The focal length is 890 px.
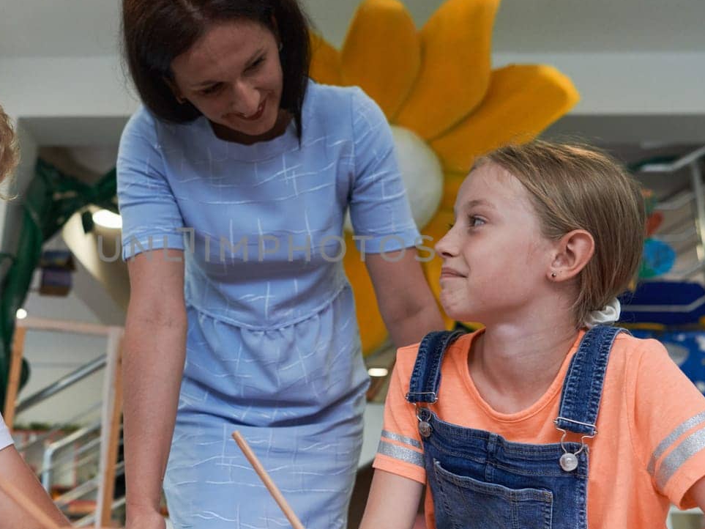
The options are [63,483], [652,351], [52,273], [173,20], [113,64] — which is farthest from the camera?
[63,483]

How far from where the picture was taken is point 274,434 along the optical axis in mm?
1289

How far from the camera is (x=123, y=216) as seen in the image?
4.23 feet

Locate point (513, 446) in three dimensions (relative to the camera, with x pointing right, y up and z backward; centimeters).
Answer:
(17, -19, -97)

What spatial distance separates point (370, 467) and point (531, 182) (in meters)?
2.95

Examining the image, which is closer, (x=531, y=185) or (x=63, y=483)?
(x=531, y=185)

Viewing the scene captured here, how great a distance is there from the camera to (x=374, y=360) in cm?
340

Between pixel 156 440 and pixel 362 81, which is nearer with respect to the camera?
pixel 156 440

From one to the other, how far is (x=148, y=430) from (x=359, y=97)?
59 cm

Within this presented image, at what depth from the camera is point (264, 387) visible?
1.29 meters

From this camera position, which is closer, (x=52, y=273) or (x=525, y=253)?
(x=525, y=253)

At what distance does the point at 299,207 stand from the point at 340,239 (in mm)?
94

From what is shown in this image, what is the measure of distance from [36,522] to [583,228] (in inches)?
27.7

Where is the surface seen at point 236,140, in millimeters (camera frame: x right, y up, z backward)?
(-172, 185, -1316)

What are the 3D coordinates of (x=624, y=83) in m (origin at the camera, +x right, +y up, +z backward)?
(1.07, 0.72, -3.64)

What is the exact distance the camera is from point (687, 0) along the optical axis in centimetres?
329

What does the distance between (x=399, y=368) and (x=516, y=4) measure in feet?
8.08

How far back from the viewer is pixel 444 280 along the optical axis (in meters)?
1.08

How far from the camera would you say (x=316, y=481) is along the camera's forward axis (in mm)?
1289

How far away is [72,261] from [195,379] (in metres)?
3.07

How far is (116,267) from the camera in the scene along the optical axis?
4.43 metres

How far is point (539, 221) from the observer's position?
1101mm

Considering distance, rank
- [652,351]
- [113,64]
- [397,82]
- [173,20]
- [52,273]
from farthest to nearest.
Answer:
[52,273]
[113,64]
[397,82]
[173,20]
[652,351]
